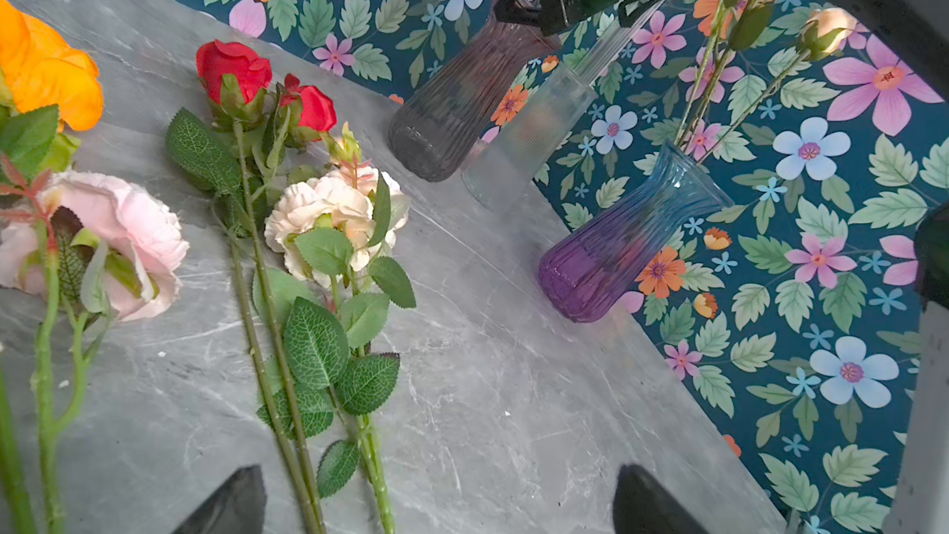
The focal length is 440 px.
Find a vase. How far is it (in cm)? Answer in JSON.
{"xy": [436, 124], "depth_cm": 53.3}
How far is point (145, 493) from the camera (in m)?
0.18
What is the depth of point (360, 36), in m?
0.63
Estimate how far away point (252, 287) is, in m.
0.28
